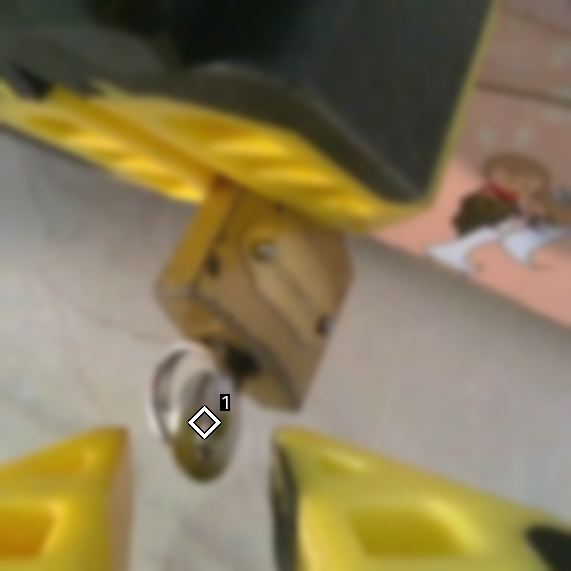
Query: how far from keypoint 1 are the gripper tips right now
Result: 0.6 centimetres.
